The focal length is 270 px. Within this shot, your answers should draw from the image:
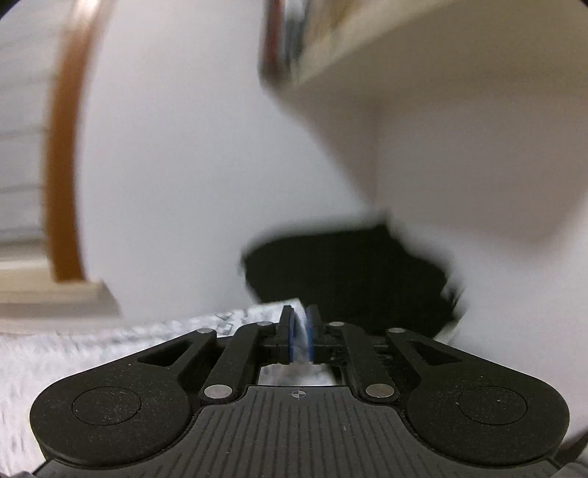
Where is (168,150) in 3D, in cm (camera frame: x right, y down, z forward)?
(-23.1, -15.8, 42.4)

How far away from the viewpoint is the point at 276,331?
97mm

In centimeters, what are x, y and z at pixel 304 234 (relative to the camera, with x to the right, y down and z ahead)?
(0.9, -1.1, 55.2)

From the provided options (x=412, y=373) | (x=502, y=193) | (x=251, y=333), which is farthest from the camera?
(x=502, y=193)

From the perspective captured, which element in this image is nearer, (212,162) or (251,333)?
(251,333)

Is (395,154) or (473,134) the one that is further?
(395,154)

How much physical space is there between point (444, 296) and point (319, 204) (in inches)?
12.09

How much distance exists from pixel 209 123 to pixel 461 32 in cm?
42.4

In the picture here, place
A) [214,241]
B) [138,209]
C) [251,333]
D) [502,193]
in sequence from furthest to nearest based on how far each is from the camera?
[214,241], [138,209], [502,193], [251,333]

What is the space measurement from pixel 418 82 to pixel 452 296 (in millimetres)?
377

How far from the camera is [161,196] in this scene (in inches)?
17.17

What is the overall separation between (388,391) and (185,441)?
0.045 meters

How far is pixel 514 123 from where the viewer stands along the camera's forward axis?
30.6cm

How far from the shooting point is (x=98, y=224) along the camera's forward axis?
1.296ft

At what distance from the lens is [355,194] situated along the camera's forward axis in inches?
23.12

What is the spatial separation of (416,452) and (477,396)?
0.023 metres

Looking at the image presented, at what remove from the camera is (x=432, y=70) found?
34.2cm

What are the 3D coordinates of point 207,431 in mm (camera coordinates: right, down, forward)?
(-18, 37, 41)

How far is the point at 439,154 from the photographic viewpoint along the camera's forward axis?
0.473 meters

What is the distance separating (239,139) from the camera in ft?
1.544

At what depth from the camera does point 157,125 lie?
40.6 cm

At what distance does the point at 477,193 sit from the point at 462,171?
52 mm

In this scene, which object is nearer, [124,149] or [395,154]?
[124,149]
